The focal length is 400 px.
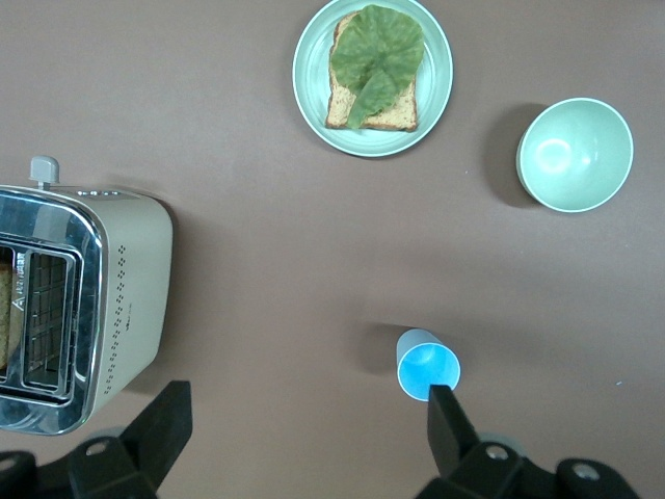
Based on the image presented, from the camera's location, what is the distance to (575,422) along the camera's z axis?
0.591m

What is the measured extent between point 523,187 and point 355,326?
0.298m

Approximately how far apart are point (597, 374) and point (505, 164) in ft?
1.099

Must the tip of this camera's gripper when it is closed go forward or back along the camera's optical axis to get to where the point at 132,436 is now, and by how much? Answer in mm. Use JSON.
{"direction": "back", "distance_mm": 48}

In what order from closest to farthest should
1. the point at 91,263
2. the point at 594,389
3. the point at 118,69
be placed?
the point at 91,263
the point at 118,69
the point at 594,389

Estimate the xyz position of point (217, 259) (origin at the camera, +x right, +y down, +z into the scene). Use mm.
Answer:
(-165, 7, 562)

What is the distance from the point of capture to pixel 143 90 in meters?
0.529

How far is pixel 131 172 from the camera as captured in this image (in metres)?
0.545

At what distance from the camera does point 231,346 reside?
1.906ft

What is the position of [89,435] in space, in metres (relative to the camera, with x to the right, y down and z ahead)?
(-0.372, 0.274, 0.604)

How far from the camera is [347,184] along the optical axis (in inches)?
21.43

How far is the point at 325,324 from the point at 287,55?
1.200 ft

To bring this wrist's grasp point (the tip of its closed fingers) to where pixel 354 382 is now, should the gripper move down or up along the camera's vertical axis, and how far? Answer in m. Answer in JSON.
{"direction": "down", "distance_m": 0.124}

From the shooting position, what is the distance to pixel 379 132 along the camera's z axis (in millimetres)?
529

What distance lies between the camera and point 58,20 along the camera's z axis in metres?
0.517

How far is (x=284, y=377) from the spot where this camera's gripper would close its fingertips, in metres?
0.444

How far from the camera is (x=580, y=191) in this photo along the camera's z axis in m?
0.516

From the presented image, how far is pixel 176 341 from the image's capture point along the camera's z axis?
1.905 feet

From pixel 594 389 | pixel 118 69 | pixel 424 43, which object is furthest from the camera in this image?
pixel 594 389

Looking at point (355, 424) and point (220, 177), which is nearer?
point (220, 177)

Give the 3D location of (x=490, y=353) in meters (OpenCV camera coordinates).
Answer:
(0.223, 0.144, 0.577)

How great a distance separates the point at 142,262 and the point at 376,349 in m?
0.330

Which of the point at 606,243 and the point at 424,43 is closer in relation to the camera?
the point at 424,43

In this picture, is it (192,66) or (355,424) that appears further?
(355,424)

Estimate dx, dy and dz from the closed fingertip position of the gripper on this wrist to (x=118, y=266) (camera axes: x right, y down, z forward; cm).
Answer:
(-21.2, -4.9, 24.7)

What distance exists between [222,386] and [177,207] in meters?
0.266

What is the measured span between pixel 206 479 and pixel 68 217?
45.3cm
